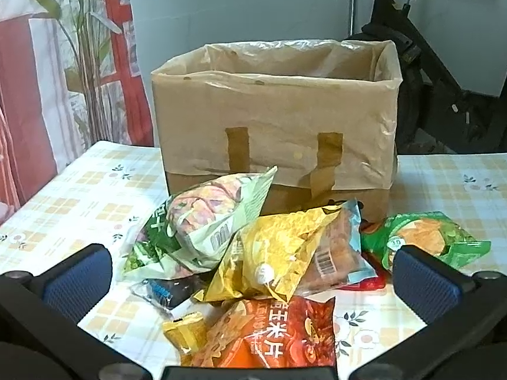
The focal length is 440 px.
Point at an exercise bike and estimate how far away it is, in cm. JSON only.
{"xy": [459, 115], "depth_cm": 136.0}
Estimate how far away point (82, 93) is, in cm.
92.1
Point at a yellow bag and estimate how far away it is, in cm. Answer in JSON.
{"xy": [273, 258], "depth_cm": 38.7}
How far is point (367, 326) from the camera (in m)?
0.42
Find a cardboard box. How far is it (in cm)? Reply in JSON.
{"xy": [279, 117], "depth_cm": 50.9}
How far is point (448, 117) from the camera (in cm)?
141.4
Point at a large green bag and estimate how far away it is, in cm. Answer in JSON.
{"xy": [196, 229], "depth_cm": 41.6}
